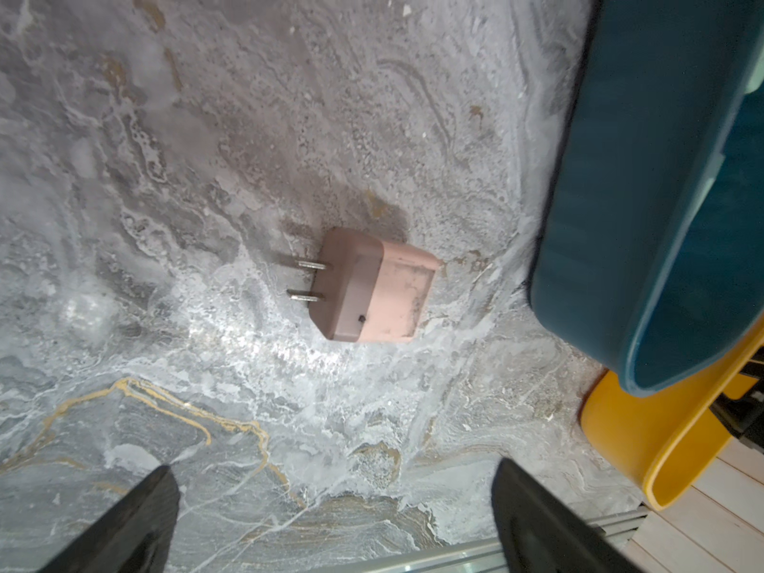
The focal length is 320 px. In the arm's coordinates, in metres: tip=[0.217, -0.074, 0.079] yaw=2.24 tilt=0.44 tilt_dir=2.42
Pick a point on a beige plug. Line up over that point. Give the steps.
Beige plug: pixel (366, 297)
Where the gripper would land: (276, 354)
Gap right in the picture ≈ 0.031 m
Gap up in the picture ≈ 0.033 m
Picture right, in the arm's axes = (cos(yaw), sin(yaw)) = (cos(2.24), sin(2.24)) = (-0.620, 0.784)
Picture up, in the arm's axes = (-sin(yaw), cos(yaw)) = (-0.784, -0.620)
Move = gap right × picture right + gap up × picture up = 0.031 × (-0.620, 0.784) + 0.033 × (-0.784, -0.620) = (-0.045, 0.004) m
Target = tip + move = (0.217, -0.074) + (-0.045, 0.004) = (0.172, -0.070) m
Length of the move = √((-0.045)² + 0.004²) = 0.045 m
Lined up to begin with (within 0.02 m)? 0.045 ≥ 0.02, so no
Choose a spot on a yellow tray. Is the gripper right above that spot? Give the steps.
Yellow tray: pixel (659, 436)
Where the gripper would land: (276, 354)
Gap right in the picture ≈ 0.273 m
Gap up in the picture ≈ -0.106 m
Picture right, in the arm's axes = (cos(yaw), sin(yaw)) = (cos(2.24), sin(2.24)) = (-0.620, 0.784)
Picture up, in the arm's axes = (-sin(yaw), cos(yaw)) = (-0.784, -0.620)
Move = gap right × picture right + gap up × picture up = 0.273 × (-0.620, 0.784) + (-0.106) × (-0.784, -0.620) = (-0.086, 0.280) m
Target = tip + move = (0.217, -0.074) + (-0.086, 0.280) = (0.131, 0.206) m
Length of the move = √((-0.086)² + 0.280²) = 0.293 m
Lined up (within 0.02 m)? 0.293 ≥ 0.02, so no
